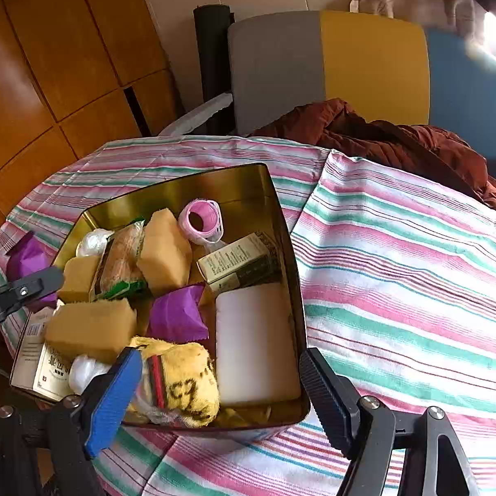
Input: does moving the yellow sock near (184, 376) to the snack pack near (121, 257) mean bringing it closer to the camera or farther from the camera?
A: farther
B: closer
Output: A
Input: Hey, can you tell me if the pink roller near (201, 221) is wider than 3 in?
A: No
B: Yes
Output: A
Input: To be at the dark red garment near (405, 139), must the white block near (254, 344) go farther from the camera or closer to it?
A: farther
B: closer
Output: A
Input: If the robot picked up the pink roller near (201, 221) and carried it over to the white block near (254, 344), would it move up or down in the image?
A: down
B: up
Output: A
